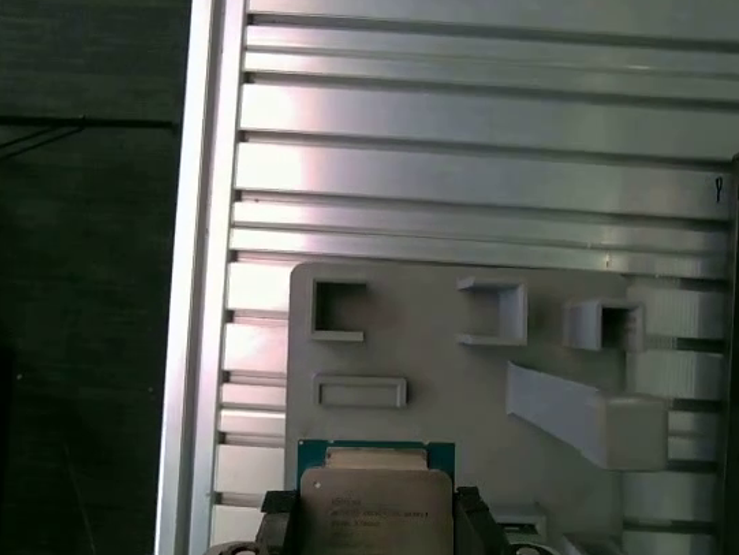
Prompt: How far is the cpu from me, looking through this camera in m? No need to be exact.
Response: approximately 0.15 metres

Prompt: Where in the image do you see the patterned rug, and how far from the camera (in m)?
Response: patterned rug not visible

